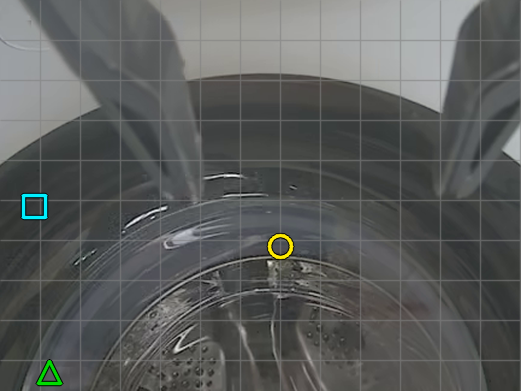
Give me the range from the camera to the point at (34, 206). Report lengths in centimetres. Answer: Close to 43.6 centimetres.
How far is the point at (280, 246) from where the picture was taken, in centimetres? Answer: Looks like 47.5 centimetres.
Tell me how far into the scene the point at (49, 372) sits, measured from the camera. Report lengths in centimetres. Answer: Roughly 41.6 centimetres.
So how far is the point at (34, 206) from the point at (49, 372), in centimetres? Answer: My estimate is 11.8 centimetres.
